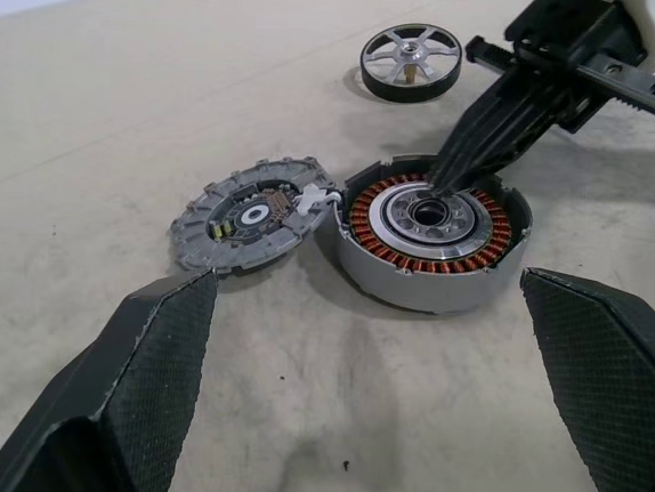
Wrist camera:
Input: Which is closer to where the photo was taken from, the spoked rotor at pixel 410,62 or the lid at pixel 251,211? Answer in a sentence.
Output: Between the lid at pixel 251,211 and the spoked rotor at pixel 410,62, the nearer to the camera turns out to be the lid.
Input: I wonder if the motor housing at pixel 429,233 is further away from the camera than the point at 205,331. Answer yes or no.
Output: yes
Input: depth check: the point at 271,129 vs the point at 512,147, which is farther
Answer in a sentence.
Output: Between the point at 271,129 and the point at 512,147, the more distant from the lens is the point at 271,129.
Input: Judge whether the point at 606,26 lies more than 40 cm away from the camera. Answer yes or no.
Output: no
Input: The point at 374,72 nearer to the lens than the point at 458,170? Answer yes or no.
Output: no
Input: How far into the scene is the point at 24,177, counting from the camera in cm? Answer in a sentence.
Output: Seen from the camera, the point at 24,177 lies at a depth of 30.5 cm.
